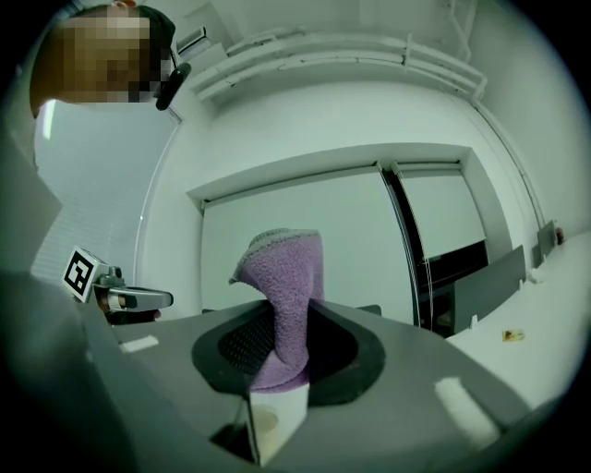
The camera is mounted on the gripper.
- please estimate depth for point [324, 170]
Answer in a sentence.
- I'd estimate 33.7 inches.
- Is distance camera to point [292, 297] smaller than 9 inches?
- yes
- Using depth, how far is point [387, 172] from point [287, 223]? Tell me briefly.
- About 30.9 inches, straight-line.
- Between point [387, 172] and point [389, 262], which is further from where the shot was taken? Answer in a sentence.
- It's point [387, 172].
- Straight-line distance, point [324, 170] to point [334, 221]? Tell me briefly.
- Somewhere around 14.1 inches.
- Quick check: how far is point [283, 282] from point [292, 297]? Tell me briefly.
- About 0.5 inches apart.
